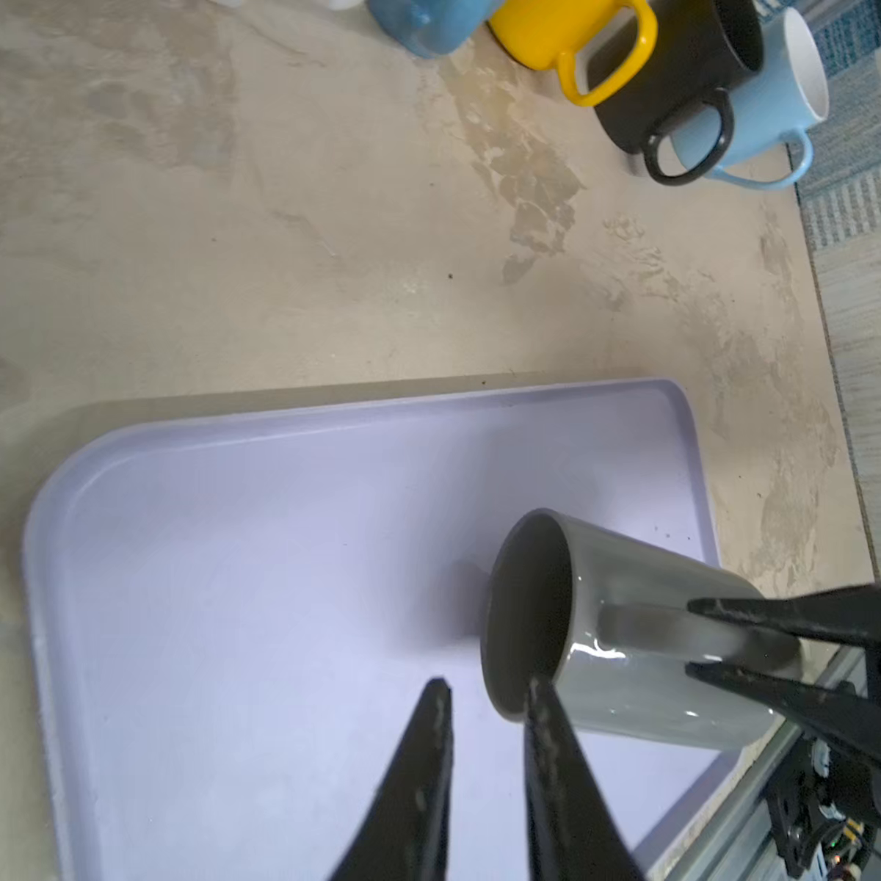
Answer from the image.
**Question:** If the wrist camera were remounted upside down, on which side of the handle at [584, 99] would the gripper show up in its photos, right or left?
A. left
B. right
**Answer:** B. right

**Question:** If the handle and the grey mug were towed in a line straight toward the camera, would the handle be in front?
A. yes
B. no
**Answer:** B. no

